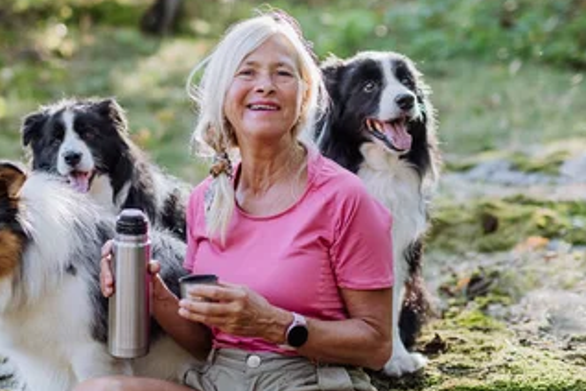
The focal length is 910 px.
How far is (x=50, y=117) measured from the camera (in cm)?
443

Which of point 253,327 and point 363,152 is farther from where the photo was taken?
point 363,152

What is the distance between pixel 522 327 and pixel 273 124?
2177 millimetres

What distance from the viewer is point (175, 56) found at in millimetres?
13015

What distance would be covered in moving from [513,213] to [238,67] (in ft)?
12.3

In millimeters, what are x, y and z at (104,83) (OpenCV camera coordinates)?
(-2467, -1461, 11693)

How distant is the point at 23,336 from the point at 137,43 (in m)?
10.8

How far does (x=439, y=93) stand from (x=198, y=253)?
885 cm

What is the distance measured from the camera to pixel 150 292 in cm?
281

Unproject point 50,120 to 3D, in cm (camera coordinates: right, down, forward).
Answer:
(-120, -37, 442)

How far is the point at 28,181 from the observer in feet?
10.3

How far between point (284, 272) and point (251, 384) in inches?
14.3

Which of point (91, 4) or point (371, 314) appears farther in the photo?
point (91, 4)

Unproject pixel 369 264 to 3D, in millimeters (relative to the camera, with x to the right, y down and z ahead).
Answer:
(225, 206, 2743)

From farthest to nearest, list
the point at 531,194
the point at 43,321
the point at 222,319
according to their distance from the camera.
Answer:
the point at 531,194 → the point at 43,321 → the point at 222,319

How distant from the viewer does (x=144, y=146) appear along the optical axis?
31.6 feet

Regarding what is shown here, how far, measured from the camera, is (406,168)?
4.17m

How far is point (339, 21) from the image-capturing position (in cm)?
1418

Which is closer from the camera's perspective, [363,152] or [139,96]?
[363,152]

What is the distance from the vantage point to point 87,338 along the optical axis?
311cm

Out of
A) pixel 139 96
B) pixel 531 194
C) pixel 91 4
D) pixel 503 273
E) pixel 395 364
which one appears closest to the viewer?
pixel 395 364

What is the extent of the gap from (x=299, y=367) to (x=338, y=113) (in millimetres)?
1678

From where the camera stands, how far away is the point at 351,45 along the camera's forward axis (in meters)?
13.6
